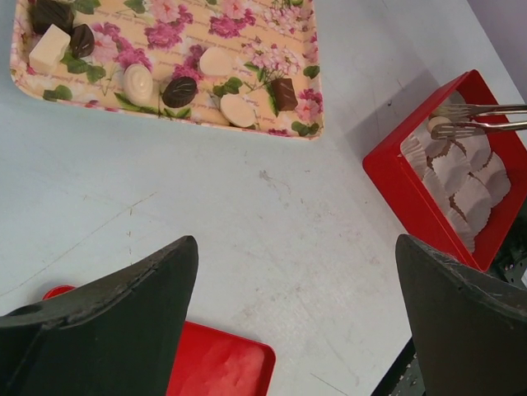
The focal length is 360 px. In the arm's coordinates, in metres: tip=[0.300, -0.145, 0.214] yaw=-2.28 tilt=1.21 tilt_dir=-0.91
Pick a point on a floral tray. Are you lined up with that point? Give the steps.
Floral tray: pixel (156, 33)
Spot straight below the gripper: (191, 272)
Gap right in the image ≈ -0.056 m
Gap up in the image ≈ 0.233 m
Image right, in the arm's axes = (cos(yaw), sin(yaw)) = (cos(-2.28), sin(-2.28)) = (-0.651, -0.759)
Image up, in the arm's axes = (-sin(yaw), cos(yaw)) = (0.759, -0.651)
Move = gap right × image right + gap up × image up = -0.056 × (-0.651, -0.759) + 0.233 × (0.759, -0.651) = (0.213, -0.109) m
Goal = tip + move = (0.300, -0.145) + (0.213, -0.109) = (0.513, -0.254) m
Distance to move = √(0.213² + (-0.109)²) = 0.239 m
Lined up (within 0.02 m)? 0.239 ≥ 0.02, so no
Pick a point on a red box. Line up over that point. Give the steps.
Red box: pixel (389, 171)
Spot straight below the gripper: (191, 272)
Gap right in the image ≈ 0.219 m
Gap up in the image ≈ 0.125 m
Image right, in the arm's axes = (cos(yaw), sin(yaw)) = (cos(-2.28), sin(-2.28)) = (-0.651, -0.759)
Image up, in the arm's axes = (-sin(yaw), cos(yaw)) = (0.759, -0.651)
Move = gap right × image right + gap up × image up = 0.219 × (-0.651, -0.759) + 0.125 × (0.759, -0.651) = (-0.048, -0.248) m
Goal = tip + move = (0.300, -0.145) + (-0.048, -0.248) = (0.252, -0.393) m
Distance to move = √((-0.048)² + (-0.248)²) = 0.253 m
Lined up before the move (within 0.02 m)? 0.253 ≥ 0.02, so no
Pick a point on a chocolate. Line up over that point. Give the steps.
Chocolate: pixel (282, 87)
Spot straight below the gripper: (191, 272)
Gap right in the image ≈ 0.082 m
Gap up in the image ≈ 0.209 m
Image right, in the arm's axes = (cos(yaw), sin(yaw)) = (cos(-2.28), sin(-2.28)) = (-0.651, -0.759)
Image up, in the arm's axes = (-sin(yaw), cos(yaw)) = (0.759, -0.651)
Move = gap right × image right + gap up × image up = 0.082 × (-0.651, -0.759) + 0.209 × (0.759, -0.651) = (0.105, -0.198) m
Goal = tip + move = (0.300, -0.145) + (0.105, -0.198) = (0.405, -0.343) m
Distance to move = √(0.105² + (-0.198)²) = 0.224 m
Lined up before the move (within 0.02 m)? 0.224 ≥ 0.02, so no
